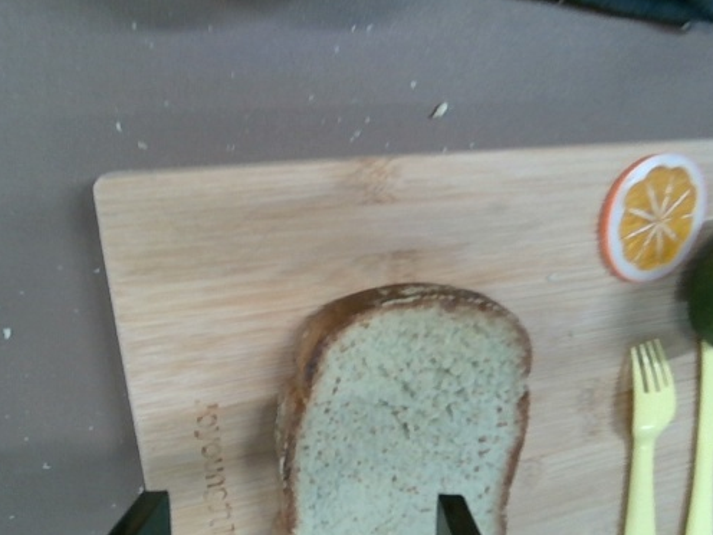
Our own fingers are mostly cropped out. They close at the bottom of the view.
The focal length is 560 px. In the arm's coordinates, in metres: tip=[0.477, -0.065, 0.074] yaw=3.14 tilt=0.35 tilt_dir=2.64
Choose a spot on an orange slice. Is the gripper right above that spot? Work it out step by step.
Orange slice: at (654, 206)
Going straight down, the gripper lands at: (265, 418)
Error right in the picture ≈ 0.177 m
Error up in the picture ≈ 0.078 m
Picture right, in the arm's axes = (cos(yaw), sin(yaw)) = (cos(3.14), sin(3.14)) = (-1.000, 0.002)
Picture up, in the arm's axes = (-sin(yaw), cos(yaw)) = (-0.002, -1.000)
Move = error right * picture right + error up * picture up = 0.177 * (-1.000, 0.002) + 0.078 * (-0.002, -1.000) = (-0.177, -0.078) m
Target = tip + move = (0.477, -0.065) + (-0.177, -0.078) = (0.300, -0.143) m
Distance to move = sqrt((-0.177)^2 + (-0.078)^2) = 0.193 m
Lined up (within 0.02 m)? 0.193 >= 0.02, so no
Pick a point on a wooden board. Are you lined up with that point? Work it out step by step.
Wooden board: at (220, 256)
Going straight down, the gripper lands at: (265, 418)
Error right in the picture ≈ -0.013 m
Error up in the picture ≈ 0.068 m
Picture right, in the arm's axes = (cos(yaw), sin(yaw)) = (cos(3.14), sin(3.14)) = (-1.000, 0.002)
Picture up, in the arm's axes = (-sin(yaw), cos(yaw)) = (-0.002, -1.000)
Move = error right * picture right + error up * picture up = -0.013 * (-1.000, 0.002) + 0.068 * (-0.002, -1.000) = (0.013, -0.068) m
Target = tip + move = (0.477, -0.065) + (0.013, -0.068) = (0.490, -0.133) m
Distance to move = sqrt(0.013^2 + (-0.068)^2) = 0.069 m
Lined up (within 0.02 m)? 0.069 >= 0.02, so no
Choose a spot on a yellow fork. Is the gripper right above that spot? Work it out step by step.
Yellow fork: at (651, 376)
Going straight down, the gripper lands at: (265, 418)
Error right in the picture ≈ 0.189 m
Error up in the picture ≈ -0.005 m (measured parallel to the ground, though from here the point appears above the landing spot)
Picture right, in the arm's axes = (cos(yaw), sin(yaw)) = (cos(3.14), sin(3.14)) = (-1.000, 0.002)
Picture up, in the arm's axes = (-sin(yaw), cos(yaw)) = (-0.002, -1.000)
Move = error right * picture right + error up * picture up = 0.189 * (-1.000, 0.002) + (-0.005) * (-0.002, -1.000) = (-0.189, 0.005) m
Target = tip + move = (0.477, -0.065) + (-0.189, 0.005) = (0.288, -0.060) m
Distance to move = sqrt((-0.189)^2 + 0.005^2) = 0.189 m
Lined up (within 0.02 m)? 0.189 >= 0.02, so no
